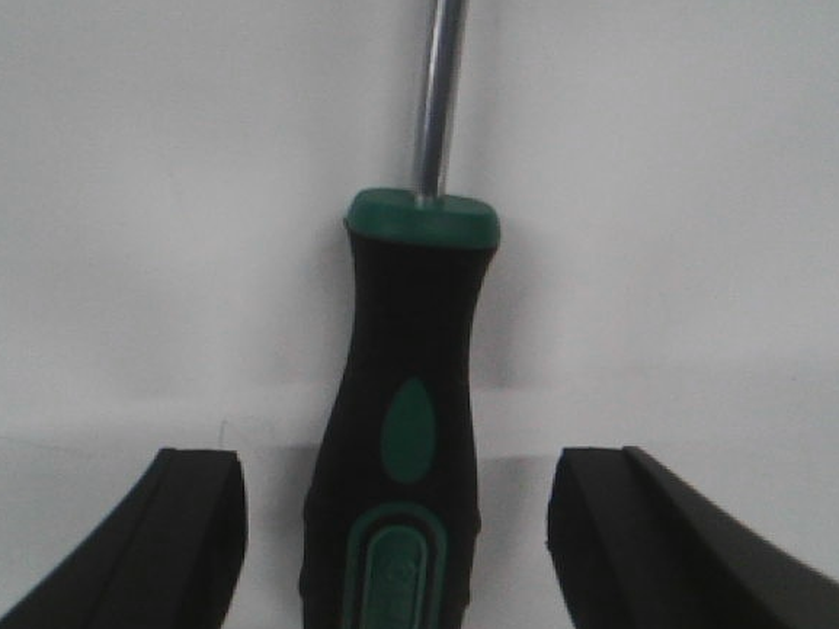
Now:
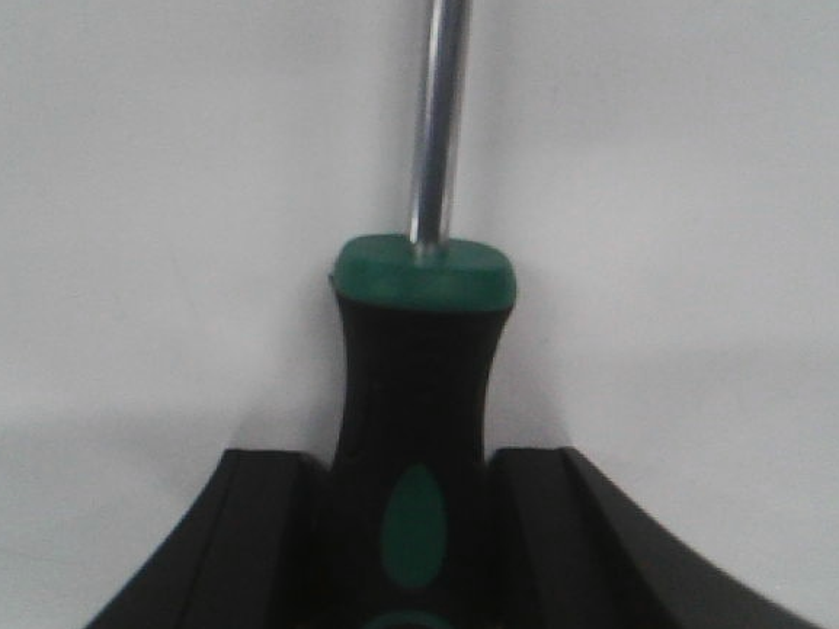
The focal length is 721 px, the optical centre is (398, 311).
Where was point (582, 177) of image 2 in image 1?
[518, 111]
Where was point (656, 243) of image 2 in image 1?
[582, 168]
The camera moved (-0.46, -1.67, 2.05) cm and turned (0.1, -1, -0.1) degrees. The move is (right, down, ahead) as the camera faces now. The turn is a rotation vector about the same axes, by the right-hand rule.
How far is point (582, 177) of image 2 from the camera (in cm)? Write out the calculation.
Same point in image 1: (518, 111)
Lens distortion: small
Without the rotation = (518, 111) rotated by (-0.1, 1, 0.1) degrees = (531, 112)
Shift in y = 112 - 177 = -65 px
Pixels from centre = 112 - 311 = -199 px
Depth = (focal length * move down - pixels from centre * move ahead) / shift = (721 * (-1.67) - (-199) * 2.05) / (-65) = (-1204.07 - (-407.95)) / (-65) = -796.12 / (-65) = 12.2 cm
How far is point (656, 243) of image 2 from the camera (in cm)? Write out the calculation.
Same point in image 1: (582, 168)
Lens distortion: small
Without the rotation = (582, 168) rotated by (-0.1, 1, 0.1) degrees = (596, 169)
Shift in y = 169 - 243 = -74 px
Pixels from centre = 169 - 311 = -142 px
Depth = (focal length * move down - pixels from centre * move ahead) / shift = (721 * (-1.67) - (-142) * 2.05) / (-74) = (-1204.07 - (-291.1)) / (-74) = -912.97 / (-74) = 12.3 cm
